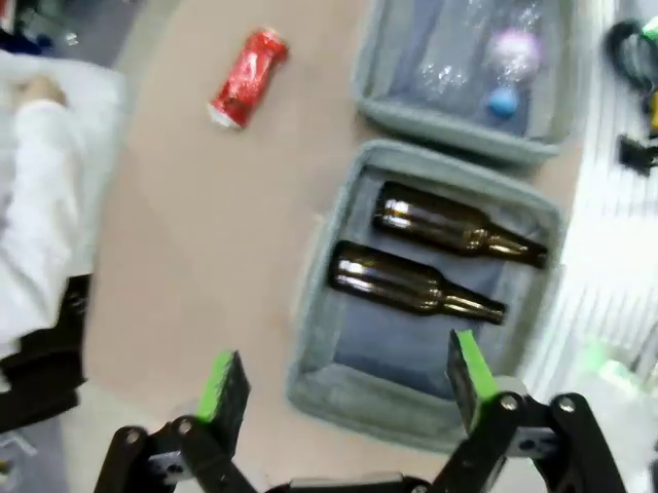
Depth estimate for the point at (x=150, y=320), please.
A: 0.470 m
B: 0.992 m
A
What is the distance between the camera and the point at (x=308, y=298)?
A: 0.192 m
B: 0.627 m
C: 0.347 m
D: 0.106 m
C
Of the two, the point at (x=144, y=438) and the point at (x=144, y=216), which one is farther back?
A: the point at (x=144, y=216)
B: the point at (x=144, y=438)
A
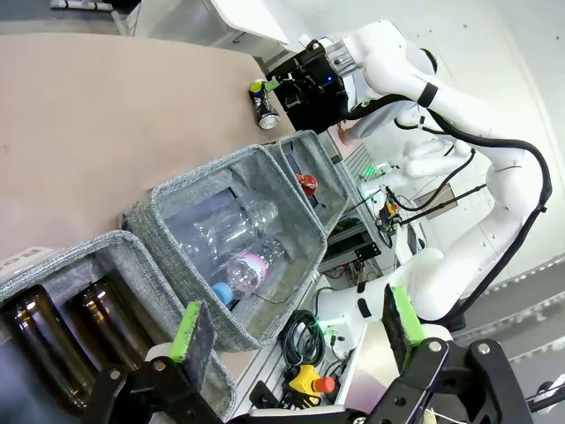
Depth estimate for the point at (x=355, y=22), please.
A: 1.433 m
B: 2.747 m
B
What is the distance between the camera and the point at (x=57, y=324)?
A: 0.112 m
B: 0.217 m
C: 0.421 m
B
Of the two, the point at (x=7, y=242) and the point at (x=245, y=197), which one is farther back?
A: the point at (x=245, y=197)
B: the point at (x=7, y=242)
A
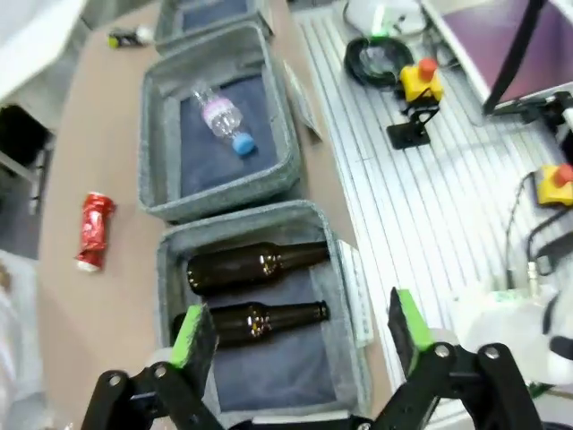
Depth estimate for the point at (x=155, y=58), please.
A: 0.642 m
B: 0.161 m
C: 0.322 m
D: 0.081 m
A
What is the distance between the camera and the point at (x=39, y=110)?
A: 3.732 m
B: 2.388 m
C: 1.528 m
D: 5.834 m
C
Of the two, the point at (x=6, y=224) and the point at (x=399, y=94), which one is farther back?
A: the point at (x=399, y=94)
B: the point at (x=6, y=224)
B
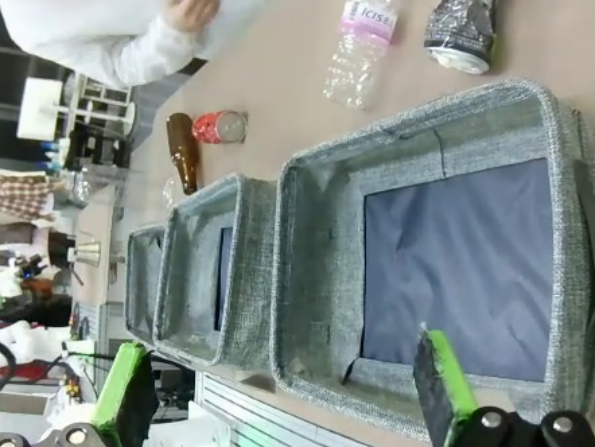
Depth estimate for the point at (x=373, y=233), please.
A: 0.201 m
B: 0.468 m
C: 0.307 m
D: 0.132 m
B
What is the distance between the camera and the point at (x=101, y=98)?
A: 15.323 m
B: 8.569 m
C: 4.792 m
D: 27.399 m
C
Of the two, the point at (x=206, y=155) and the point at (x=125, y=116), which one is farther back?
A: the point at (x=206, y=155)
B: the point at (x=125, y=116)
B
